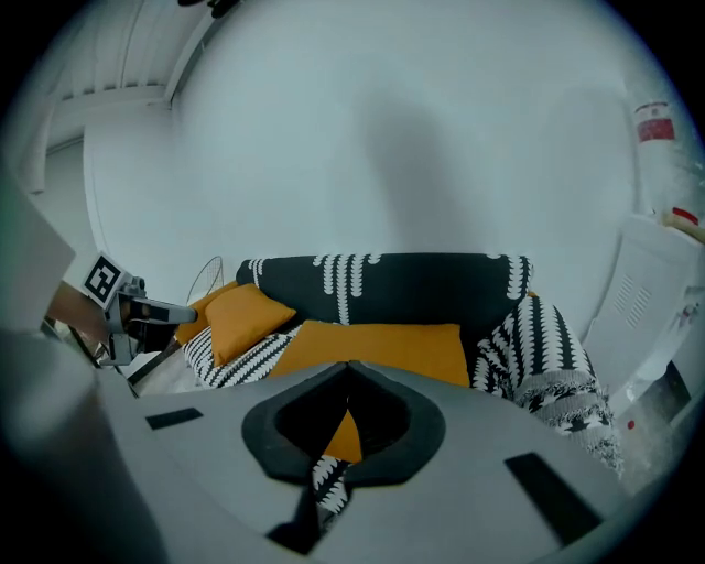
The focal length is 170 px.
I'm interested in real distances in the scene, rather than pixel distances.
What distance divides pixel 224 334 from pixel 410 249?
0.811 m

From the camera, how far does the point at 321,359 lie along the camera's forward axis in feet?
1.409

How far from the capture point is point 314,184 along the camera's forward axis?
2.038 feet

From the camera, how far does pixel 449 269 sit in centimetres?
47.6

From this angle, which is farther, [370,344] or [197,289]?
[197,289]

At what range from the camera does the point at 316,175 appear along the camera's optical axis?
600mm

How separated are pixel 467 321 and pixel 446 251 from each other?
23.7 centimetres

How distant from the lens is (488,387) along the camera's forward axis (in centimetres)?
32.1

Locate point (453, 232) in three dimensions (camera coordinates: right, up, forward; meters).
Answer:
(0.330, 0.142, 0.473)

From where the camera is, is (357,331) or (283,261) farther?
(283,261)

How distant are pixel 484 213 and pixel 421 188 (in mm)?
207

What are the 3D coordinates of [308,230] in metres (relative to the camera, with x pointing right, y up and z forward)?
(-0.185, 0.213, 0.734)

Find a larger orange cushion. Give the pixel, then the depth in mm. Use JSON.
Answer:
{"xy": [380, 348], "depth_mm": 430}

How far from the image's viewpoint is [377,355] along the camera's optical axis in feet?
1.361

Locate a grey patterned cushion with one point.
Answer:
(567,402)

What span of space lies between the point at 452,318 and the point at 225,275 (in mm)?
1665

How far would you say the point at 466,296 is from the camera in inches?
17.93

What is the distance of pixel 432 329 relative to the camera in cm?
45.2

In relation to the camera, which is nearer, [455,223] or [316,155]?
[455,223]
